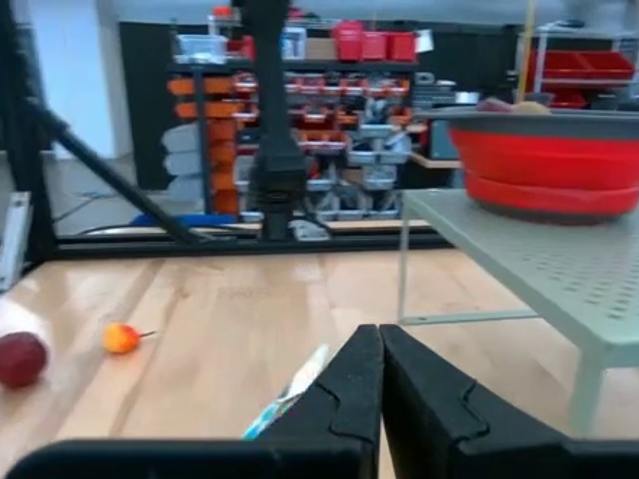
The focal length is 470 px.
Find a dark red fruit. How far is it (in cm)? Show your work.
Position in the image: (18, 353)
Edges: (17, 333), (17, 387)
Span in pixels = 387 - 333 = 54 px
Actual span ≈ 4.6 cm
Distance from the camera = focal length · actual span / span in pixels = 470 · 4.6 / 54 = 40.0 cm
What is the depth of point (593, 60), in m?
5.046
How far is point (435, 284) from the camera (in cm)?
64.4
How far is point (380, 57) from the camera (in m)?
2.306
